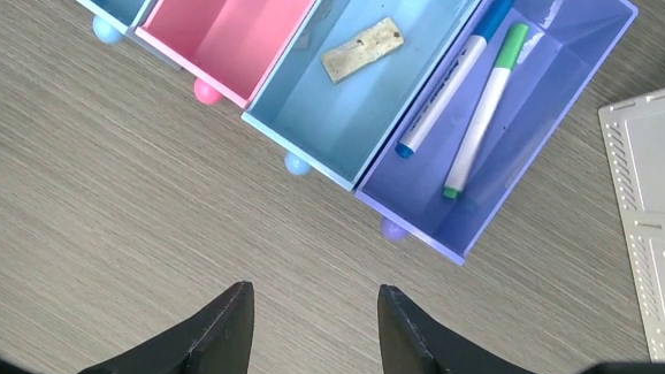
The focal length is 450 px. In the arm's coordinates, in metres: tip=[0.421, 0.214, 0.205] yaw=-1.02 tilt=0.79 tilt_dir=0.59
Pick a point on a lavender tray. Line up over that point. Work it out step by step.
Lavender tray: pixel (578, 17)
Going straight down, the gripper lands at: (327, 241)
Gap right in the image ≈ 0.152 m
Gap up in the image ≈ 0.142 m
Image right, in the arm's axes = (cos(yaw), sin(yaw)) = (cos(-1.02), sin(-1.02)) = (0.523, -0.852)
Image up, in the arm's axes = (-sin(yaw), cos(yaw)) = (0.852, 0.523)
Move = gap right · image right + gap up · image up = 0.152 · (0.523, -0.852) + 0.142 · (0.852, 0.523) = (0.200, -0.055) m
Target = tip + move = (0.421, 0.214) + (0.200, -0.055) = (0.621, 0.159) m
Length of the move = √(0.200² + (-0.055)²) = 0.207 m
Lined up before the move (within 0.02 m)? 0.207 ≥ 0.02, so no
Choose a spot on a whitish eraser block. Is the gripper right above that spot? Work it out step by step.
Whitish eraser block: pixel (379, 40)
Going straight down, the gripper lands at: (327, 241)
Gap right in the image ≈ 0.033 m
Gap up in the image ≈ 0.136 m
Image right, in the arm's axes = (cos(yaw), sin(yaw)) = (cos(-1.02), sin(-1.02)) = (0.523, -0.852)
Image up, in the arm's axes = (-sin(yaw), cos(yaw)) = (0.852, 0.523)
Move = gap right · image right + gap up · image up = 0.033 · (0.523, -0.852) + 0.136 · (0.852, 0.523) = (0.133, 0.043) m
Target = tip + move = (0.421, 0.214) + (0.133, 0.043) = (0.554, 0.257) m
Length of the move = √(0.133² + 0.043²) = 0.140 m
Lined up (within 0.02 m)? 0.140 ≥ 0.02, so no
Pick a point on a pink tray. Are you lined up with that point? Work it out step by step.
Pink tray: pixel (224, 20)
Going straight down, the gripper lands at: (327, 241)
Gap right in the image ≈ -0.073 m
Gap up in the image ≈ 0.155 m
Image right, in the arm's axes = (cos(yaw), sin(yaw)) = (cos(-1.02), sin(-1.02)) = (0.523, -0.852)
Image up, in the arm's axes = (-sin(yaw), cos(yaw)) = (0.852, 0.523)
Move = gap right · image right + gap up · image up = -0.073 · (0.523, -0.852) + 0.155 · (0.852, 0.523) = (0.094, 0.143) m
Target = tip + move = (0.421, 0.214) + (0.094, 0.143) = (0.515, 0.357) m
Length of the move = √(0.094² + 0.143²) = 0.171 m
Lined up (within 0.02 m)? 0.171 ≥ 0.02, so no
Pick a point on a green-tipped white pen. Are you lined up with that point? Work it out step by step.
Green-tipped white pen: pixel (517, 38)
Going straight down, the gripper lands at: (327, 241)
Gap right in the image ≈ 0.124 m
Gap up in the image ≈ 0.137 m
Image right, in the arm's axes = (cos(yaw), sin(yaw)) = (cos(-1.02), sin(-1.02)) = (0.523, -0.852)
Image up, in the arm's axes = (-sin(yaw), cos(yaw)) = (0.852, 0.523)
Move = gap right · image right + gap up · image up = 0.124 · (0.523, -0.852) + 0.137 · (0.852, 0.523) = (0.182, -0.034) m
Target = tip + move = (0.421, 0.214) + (0.182, -0.034) = (0.603, 0.180) m
Length of the move = √(0.182² + (-0.034)²) = 0.185 m
Lined up (within 0.02 m)? 0.185 ≥ 0.02, so no
